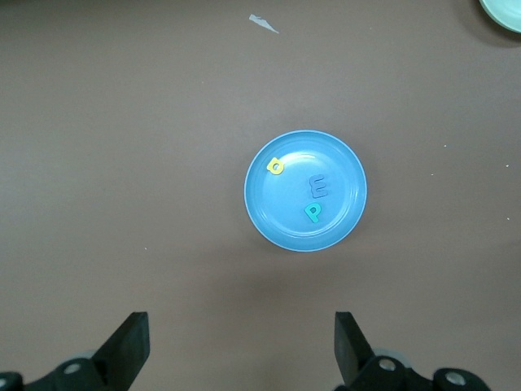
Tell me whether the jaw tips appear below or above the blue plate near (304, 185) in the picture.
Below.

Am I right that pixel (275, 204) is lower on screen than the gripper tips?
No.

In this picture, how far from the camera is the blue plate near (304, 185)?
52.6 centimetres.

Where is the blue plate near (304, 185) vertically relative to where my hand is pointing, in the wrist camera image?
Up: 5.3 centimetres.

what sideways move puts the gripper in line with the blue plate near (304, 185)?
Right: 7.9 centimetres.

